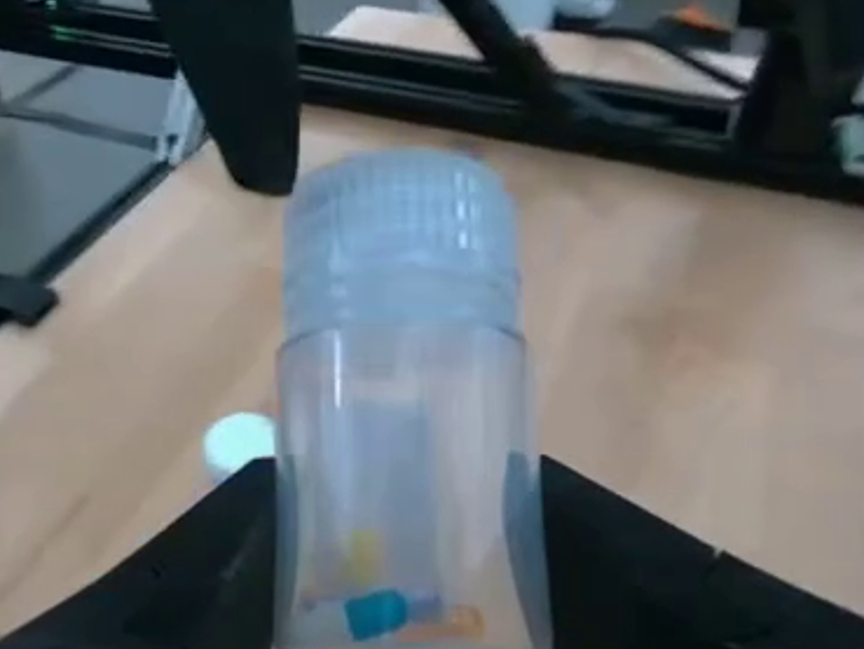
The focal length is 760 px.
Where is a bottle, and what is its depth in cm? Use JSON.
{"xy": [415, 612], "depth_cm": 8.3}
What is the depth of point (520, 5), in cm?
211.1
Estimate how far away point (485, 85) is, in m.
0.52
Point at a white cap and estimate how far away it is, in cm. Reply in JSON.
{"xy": [242, 434], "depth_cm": 26.4}
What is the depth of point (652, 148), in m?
0.47
